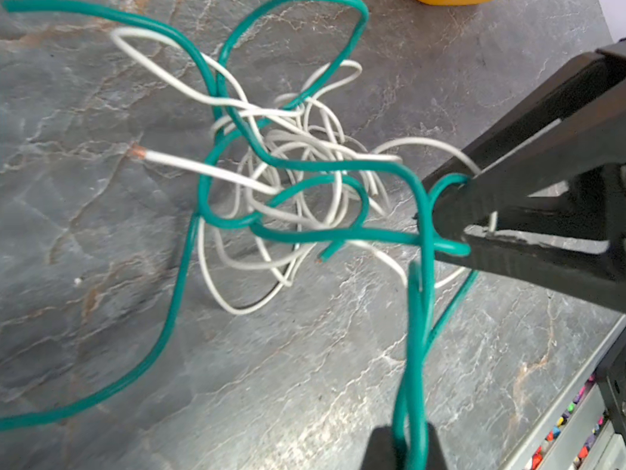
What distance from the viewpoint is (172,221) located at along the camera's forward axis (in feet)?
0.564

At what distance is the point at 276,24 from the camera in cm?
21.5

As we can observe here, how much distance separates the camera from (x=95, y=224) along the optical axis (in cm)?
16.1

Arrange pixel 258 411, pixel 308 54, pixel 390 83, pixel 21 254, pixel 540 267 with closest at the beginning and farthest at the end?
pixel 540 267, pixel 21 254, pixel 258 411, pixel 308 54, pixel 390 83

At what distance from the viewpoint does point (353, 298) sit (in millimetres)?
202

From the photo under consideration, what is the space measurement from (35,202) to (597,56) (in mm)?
192

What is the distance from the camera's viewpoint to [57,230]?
15.5 cm

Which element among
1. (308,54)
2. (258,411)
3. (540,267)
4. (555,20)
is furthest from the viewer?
(555,20)

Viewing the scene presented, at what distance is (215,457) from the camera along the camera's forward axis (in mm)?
161

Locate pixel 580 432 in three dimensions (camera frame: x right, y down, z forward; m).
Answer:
(0.200, 0.139, 0.273)

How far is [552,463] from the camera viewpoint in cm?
25.2

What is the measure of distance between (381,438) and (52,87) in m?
0.158

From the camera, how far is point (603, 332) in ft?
1.018

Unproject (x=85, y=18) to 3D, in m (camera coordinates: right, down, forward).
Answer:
(-0.085, -0.078, 0.173)

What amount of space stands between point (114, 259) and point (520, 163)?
0.463 ft

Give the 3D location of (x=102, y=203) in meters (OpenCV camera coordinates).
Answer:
(-0.073, -0.011, 0.163)

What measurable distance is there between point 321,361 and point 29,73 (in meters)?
0.149

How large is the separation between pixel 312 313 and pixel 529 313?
173mm

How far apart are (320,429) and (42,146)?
0.474 ft

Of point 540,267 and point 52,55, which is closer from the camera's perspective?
point 540,267

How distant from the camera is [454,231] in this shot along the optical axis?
0.126 m

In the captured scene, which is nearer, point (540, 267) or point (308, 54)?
point (540, 267)

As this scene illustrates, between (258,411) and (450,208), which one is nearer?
(450,208)
